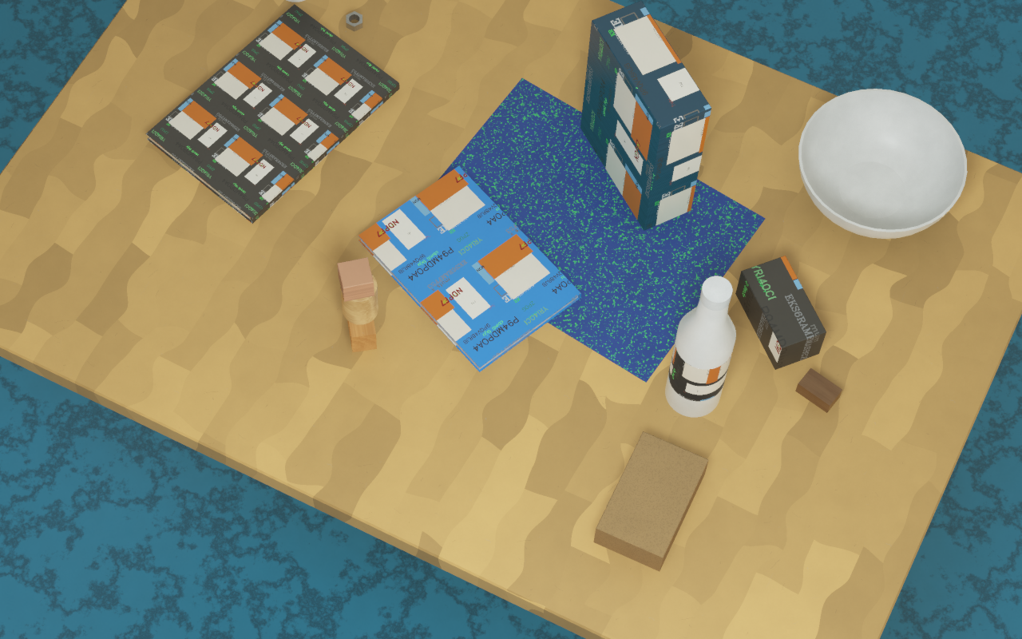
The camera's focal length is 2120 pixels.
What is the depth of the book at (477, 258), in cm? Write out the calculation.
Actual size ≈ 14.7 cm
Edges: (422, 309), (515, 224)
Apparent size = √((515 - 422)² + (309 - 224)²) = 126 px
Depth = focal length × actual size / apparent size = 2120 × 14.7 / 126 = 247.3 cm
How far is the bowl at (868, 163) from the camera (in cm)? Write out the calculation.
Actual size ≈ 18.5 cm
Edges: (799, 163), (966, 163)
Apparent size = 966 - 799 = 167 px
Depth = focal length × actual size / apparent size = 2120 × 18.5 / 167 = 234.9 cm
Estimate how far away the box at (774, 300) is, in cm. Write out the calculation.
Actual size ≈ 11.1 cm
Edges: (756, 266), (804, 358)
Apparent size = √((804 - 756)² + (358 - 266)²) = 104 px
Depth = focal length × actual size / apparent size = 2120 × 11.1 / 104 = 226.3 cm
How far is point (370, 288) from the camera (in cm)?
222.1
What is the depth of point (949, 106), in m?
3.468
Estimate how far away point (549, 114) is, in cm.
245.6
